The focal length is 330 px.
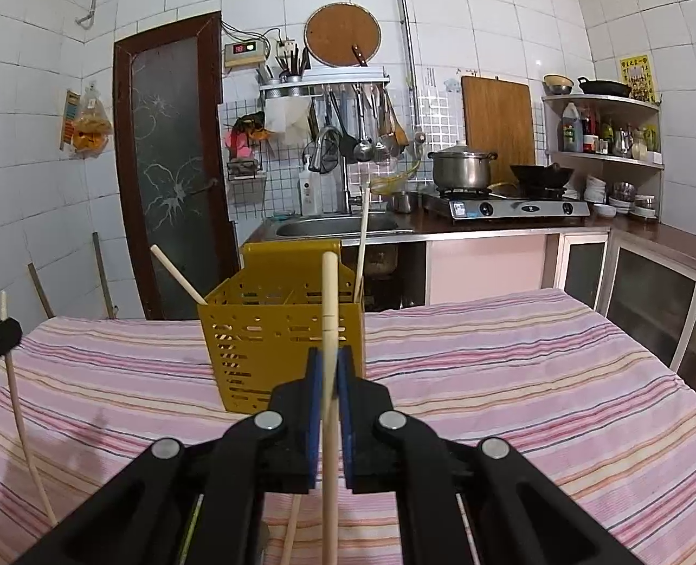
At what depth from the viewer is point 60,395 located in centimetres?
30.1

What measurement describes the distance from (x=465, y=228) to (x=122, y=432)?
110.8 centimetres

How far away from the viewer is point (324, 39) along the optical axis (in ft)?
4.189

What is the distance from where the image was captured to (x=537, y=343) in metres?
0.396

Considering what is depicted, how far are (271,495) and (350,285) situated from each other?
0.218 meters

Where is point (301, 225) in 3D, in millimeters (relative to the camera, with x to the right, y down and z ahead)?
(-187, -230, 1330)

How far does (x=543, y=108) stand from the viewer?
147.3 centimetres

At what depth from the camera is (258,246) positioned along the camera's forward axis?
348mm

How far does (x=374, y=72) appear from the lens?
4.389 ft

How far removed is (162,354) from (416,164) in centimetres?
140.3

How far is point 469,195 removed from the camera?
3.998 ft

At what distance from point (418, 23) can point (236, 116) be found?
104.1cm

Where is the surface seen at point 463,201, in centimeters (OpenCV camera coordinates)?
(41.9, -28.9, 113.2)

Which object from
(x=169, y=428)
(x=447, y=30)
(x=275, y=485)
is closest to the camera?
(x=275, y=485)

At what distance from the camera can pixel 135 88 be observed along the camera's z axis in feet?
4.186

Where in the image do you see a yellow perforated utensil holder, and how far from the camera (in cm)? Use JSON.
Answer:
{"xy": [283, 341], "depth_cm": 29.0}

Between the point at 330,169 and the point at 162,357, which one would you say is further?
the point at 330,169

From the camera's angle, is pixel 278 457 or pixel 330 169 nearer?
pixel 278 457
